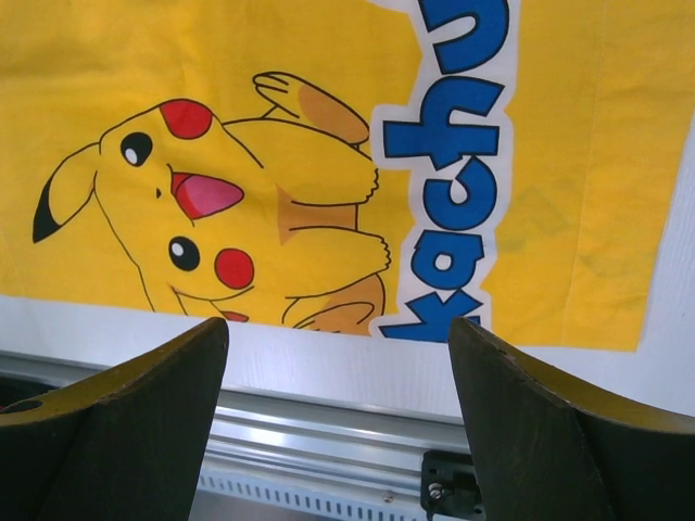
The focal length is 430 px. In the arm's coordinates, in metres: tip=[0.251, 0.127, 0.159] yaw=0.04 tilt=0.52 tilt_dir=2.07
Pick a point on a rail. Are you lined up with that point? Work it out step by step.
Rail: at (326, 435)
Going straight down, the gripper lands at: (394, 209)
Offset right in the image: about -0.054 m
Offset up in the image: about -0.225 m
Image right, in the arm's axes = (cos(yaw), sin(yaw)) = (cos(0.04), sin(0.04)) = (0.999, 0.040)
Image up, in the arm's axes = (-sin(yaw), cos(yaw)) = (-0.040, 0.999)
Move = offset right * image right + offset up * image up = -0.054 * (0.999, 0.040) + (-0.225) * (-0.040, 0.999) = (-0.045, -0.227) m
Target = tip + move = (0.251, 0.127) + (-0.045, -0.227) = (0.206, -0.100) m
Length of the move = sqrt((-0.045)^2 + (-0.227)^2) = 0.231 m
Lined up (within 0.02 m)? 0.231 >= 0.02, so no
